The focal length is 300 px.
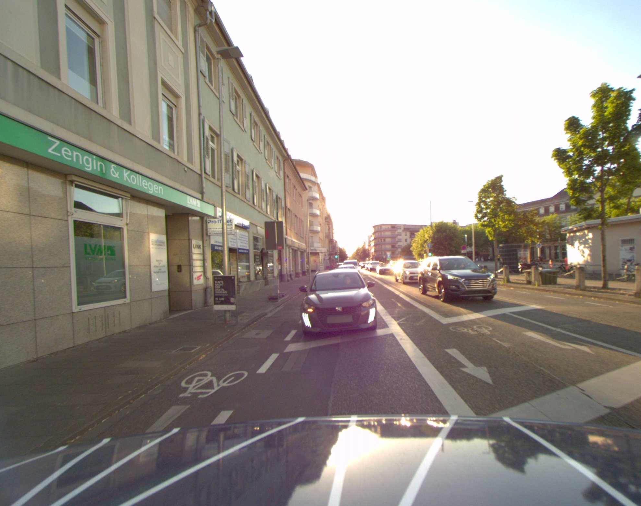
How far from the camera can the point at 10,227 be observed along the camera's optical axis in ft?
17.3

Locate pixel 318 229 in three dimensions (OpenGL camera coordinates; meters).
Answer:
(-0.03, 4.27, -55.47)

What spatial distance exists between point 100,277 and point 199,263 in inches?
157

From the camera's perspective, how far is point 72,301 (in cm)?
623

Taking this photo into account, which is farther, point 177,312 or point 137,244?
point 177,312

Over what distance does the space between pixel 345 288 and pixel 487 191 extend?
1674 centimetres

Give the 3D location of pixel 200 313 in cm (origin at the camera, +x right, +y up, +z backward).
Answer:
(-399, -209, -1051)

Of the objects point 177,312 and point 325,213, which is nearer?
point 177,312

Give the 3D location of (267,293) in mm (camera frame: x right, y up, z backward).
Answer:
(-2845, -2298, -16872)

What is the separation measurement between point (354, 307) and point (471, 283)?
5.38 m

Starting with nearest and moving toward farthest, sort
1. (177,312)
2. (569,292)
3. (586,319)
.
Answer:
1. (586,319)
2. (177,312)
3. (569,292)

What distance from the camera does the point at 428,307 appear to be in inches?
387

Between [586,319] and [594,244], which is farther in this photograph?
[594,244]

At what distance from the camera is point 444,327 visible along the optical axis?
22.5ft

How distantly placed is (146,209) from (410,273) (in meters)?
14.4

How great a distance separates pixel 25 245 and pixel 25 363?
1.92 meters

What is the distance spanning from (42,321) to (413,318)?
7.85 meters

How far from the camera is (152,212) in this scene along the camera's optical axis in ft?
28.7

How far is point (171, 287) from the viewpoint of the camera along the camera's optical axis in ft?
34.1

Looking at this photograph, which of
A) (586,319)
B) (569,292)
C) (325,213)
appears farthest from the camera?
(325,213)

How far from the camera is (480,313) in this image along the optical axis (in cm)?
801

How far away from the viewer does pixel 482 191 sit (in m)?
19.6

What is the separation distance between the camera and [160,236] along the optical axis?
8.98 meters
